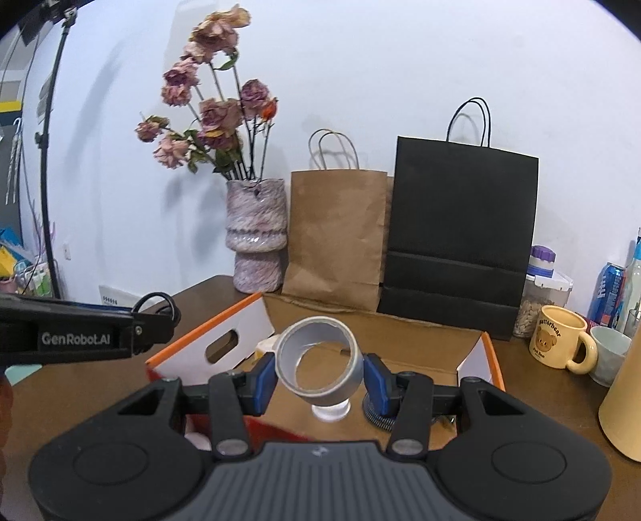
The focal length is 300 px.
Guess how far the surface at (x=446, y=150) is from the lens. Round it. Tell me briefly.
The depth is 17 in.
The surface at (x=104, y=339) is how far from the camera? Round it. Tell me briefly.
That's 4 in.
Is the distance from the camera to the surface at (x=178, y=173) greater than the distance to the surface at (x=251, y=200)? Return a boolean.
True
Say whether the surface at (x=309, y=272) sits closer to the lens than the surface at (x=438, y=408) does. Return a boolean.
False
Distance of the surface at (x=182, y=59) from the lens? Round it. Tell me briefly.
Depth: 15 in.
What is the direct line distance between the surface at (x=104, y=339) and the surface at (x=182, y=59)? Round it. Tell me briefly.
22 in or so.
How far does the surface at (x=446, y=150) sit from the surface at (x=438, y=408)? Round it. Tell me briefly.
~18 in
